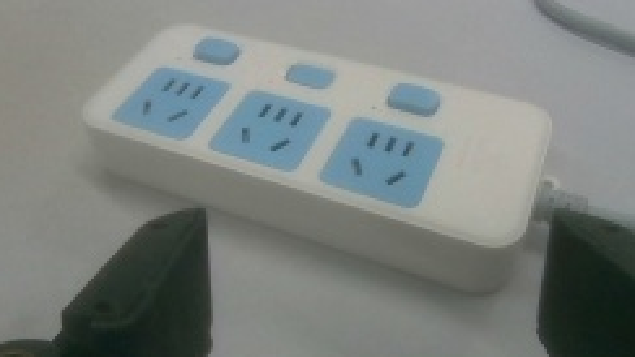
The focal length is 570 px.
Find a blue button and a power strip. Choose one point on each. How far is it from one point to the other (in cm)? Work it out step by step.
Blue button: pixel (415, 97), depth: about 20.8 cm
Power strip: pixel (378, 160), depth: about 19.2 cm
Gap in the image plane: about 2.9 cm
Depth gap = 20.8 - 19.2 = 1.6 cm
Straight-line distance = sqrt(gap in the image plane^2 + depth gap^2) = sqrt(2.9^2 + 1.6^2) = 3.3 cm
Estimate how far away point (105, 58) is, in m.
0.280
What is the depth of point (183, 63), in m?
0.229
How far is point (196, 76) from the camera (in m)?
0.223
